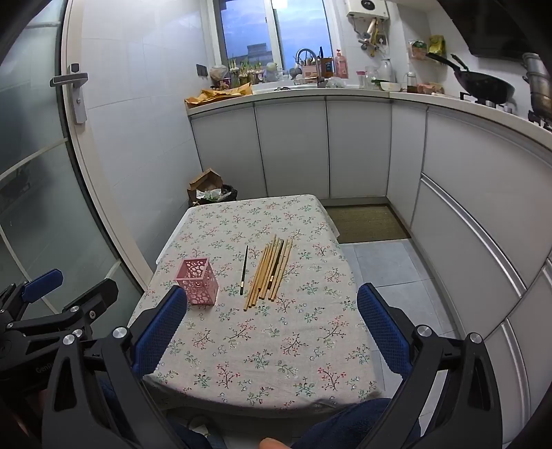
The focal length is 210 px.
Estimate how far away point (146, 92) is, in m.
0.69
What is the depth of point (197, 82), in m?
1.15
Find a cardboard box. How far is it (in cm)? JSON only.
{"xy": [209, 180], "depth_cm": 119.2}
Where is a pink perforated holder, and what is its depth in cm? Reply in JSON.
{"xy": [202, 289], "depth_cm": 47.0}
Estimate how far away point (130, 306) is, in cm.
50.2
